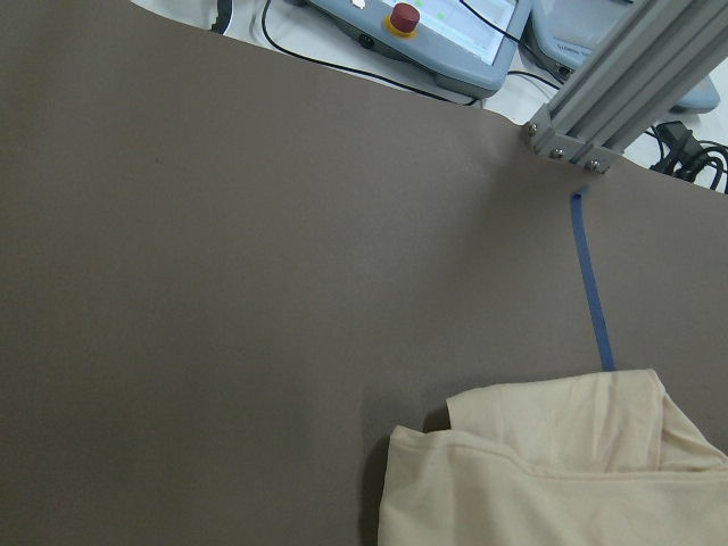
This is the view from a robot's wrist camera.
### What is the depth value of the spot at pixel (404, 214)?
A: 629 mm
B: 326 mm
B: 326 mm

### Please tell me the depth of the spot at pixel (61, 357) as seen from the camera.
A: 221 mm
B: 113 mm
A: 221 mm

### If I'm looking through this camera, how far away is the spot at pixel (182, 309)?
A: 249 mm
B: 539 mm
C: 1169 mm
A: 249 mm

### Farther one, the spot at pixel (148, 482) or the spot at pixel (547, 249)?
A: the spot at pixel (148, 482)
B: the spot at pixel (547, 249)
B: the spot at pixel (547, 249)

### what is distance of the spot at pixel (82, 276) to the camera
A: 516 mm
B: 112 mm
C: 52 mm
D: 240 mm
D: 240 mm

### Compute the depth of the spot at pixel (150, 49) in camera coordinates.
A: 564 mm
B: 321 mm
B: 321 mm

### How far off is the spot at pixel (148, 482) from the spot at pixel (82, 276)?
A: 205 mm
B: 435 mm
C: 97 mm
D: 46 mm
C: 97 mm

